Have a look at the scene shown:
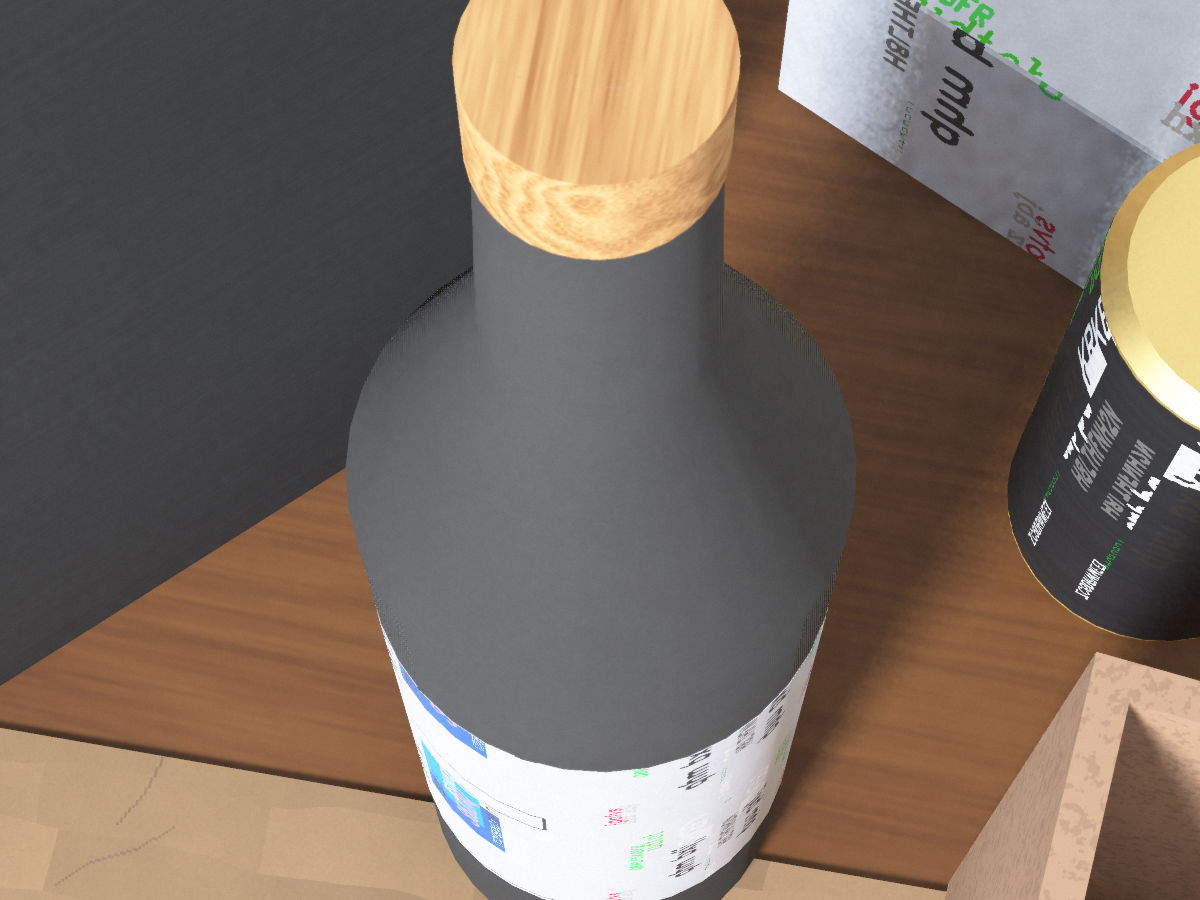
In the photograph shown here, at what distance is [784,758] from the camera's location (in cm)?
45.3

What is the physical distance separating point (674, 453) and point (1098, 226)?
26.4 cm

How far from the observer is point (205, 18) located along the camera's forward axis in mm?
374

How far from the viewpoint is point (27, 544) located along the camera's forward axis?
0.486m

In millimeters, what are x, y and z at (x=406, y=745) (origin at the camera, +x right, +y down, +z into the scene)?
(-43, 66, 532)

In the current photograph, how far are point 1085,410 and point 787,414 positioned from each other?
156mm

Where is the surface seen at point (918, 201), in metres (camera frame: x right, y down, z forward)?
(0.078, -0.061, 0.582)

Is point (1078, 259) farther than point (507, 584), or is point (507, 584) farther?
point (1078, 259)

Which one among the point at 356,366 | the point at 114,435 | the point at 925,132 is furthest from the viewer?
the point at 925,132

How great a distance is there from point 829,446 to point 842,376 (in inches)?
8.78

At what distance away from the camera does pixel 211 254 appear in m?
0.435

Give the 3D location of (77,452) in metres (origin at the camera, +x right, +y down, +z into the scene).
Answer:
(-0.102, 0.000, 0.467)

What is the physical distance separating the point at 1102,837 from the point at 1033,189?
7.05 inches

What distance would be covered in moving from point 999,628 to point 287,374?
172mm

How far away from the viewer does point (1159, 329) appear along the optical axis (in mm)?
435

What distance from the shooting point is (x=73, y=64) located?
0.362 m

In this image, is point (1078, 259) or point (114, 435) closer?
point (114, 435)

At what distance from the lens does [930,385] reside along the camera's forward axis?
22.22 inches

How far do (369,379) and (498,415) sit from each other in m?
0.055

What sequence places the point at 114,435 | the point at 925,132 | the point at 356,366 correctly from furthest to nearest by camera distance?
the point at 925,132, the point at 356,366, the point at 114,435

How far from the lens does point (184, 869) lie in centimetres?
52.1

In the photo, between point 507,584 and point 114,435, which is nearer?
point 507,584

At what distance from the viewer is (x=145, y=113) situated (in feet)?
1.263
